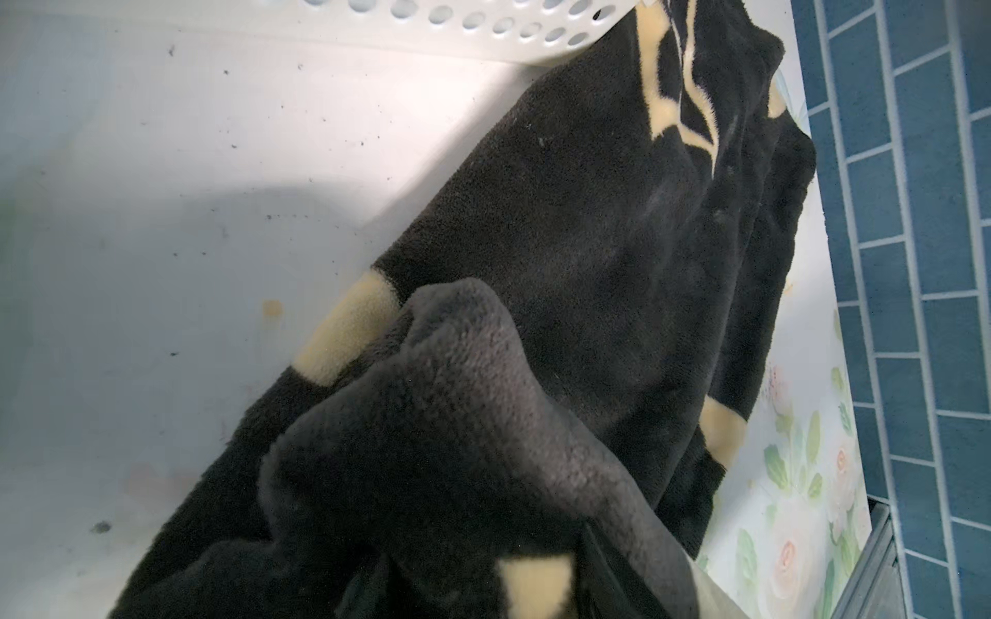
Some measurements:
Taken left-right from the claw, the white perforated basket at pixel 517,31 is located 0.011 m right.
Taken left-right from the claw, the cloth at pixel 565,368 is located 0.034 m right.
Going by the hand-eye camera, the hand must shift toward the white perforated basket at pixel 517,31 up.
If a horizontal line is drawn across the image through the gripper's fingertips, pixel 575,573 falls below it.
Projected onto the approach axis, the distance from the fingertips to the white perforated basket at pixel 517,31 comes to 0.104 m.
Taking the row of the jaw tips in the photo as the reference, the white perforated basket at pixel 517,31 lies above it.
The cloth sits 0.152 m from the camera.
